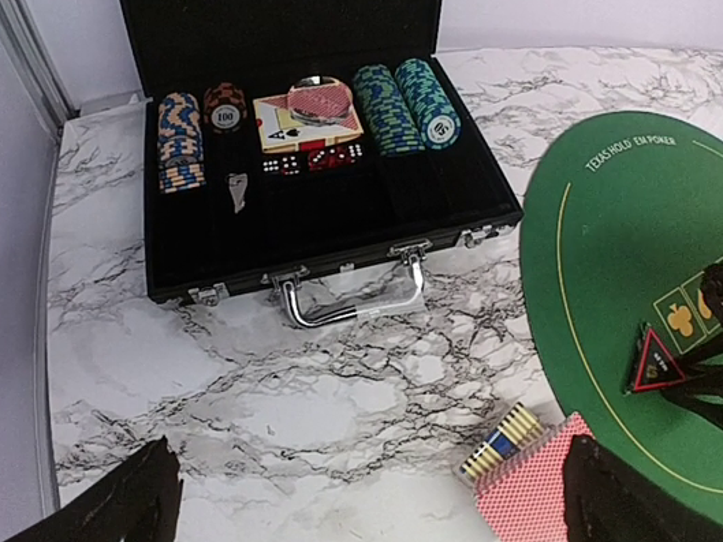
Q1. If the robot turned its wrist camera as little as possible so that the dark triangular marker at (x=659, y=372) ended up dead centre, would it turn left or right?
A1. right

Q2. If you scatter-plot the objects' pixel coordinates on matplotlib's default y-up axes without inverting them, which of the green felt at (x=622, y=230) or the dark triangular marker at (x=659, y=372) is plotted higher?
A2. the dark triangular marker

